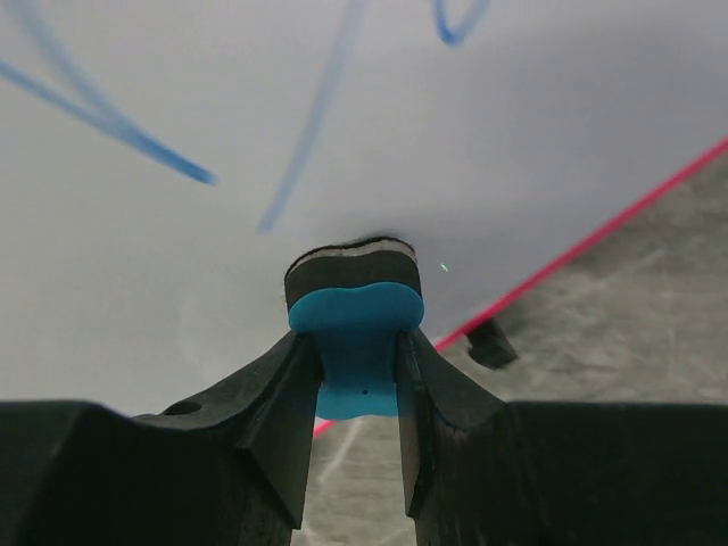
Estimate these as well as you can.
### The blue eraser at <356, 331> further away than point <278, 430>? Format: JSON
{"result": true}

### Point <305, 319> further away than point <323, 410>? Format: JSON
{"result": false}

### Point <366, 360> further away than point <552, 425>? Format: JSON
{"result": true}

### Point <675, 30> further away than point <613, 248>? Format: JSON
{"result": false}

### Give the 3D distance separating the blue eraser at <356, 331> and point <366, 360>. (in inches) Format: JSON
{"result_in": 0.5}

